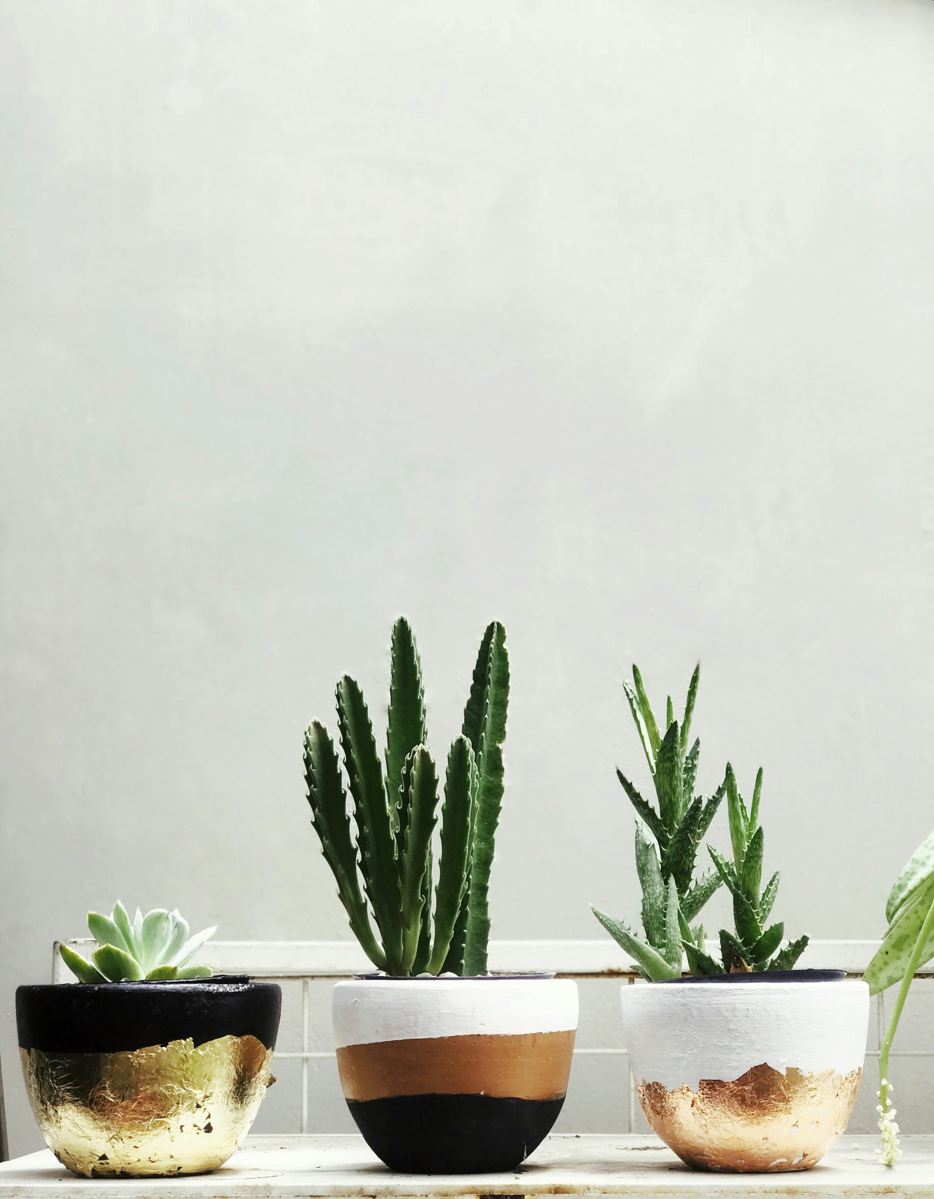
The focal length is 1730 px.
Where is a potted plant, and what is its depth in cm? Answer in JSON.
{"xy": [429, 964], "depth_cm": 86.9}
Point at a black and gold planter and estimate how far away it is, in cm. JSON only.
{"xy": [146, 1070], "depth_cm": 81.0}
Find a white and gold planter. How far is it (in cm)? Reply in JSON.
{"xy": [747, 1066], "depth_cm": 80.8}
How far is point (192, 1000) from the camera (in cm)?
82.3
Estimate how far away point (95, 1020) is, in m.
0.814
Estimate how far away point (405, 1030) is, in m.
0.810
